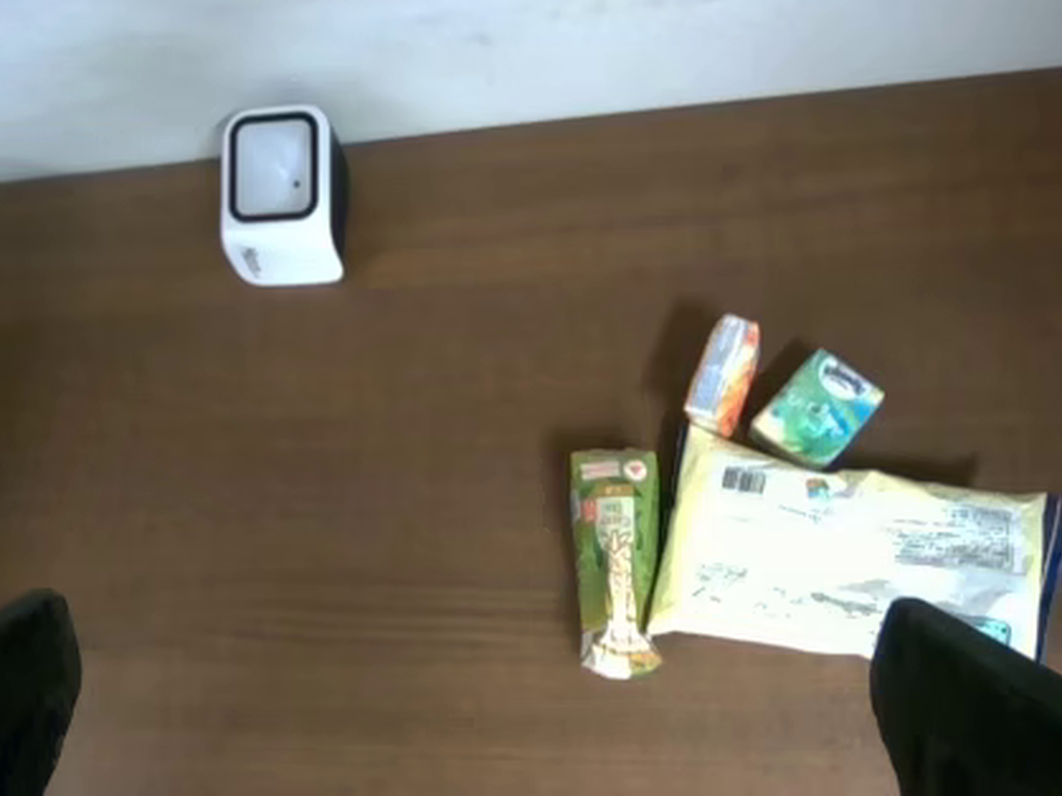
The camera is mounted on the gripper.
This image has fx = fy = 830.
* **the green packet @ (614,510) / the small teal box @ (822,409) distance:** 0.158 metres
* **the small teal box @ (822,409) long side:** 0.075 metres
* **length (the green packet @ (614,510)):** 0.136 metres
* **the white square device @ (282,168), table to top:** 0.087 metres
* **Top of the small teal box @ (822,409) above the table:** 0.031 metres
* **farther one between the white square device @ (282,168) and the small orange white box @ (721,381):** the white square device
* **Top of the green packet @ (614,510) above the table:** 0.056 metres
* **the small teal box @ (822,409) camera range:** 0.541 metres
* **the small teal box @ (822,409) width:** 0.052 metres
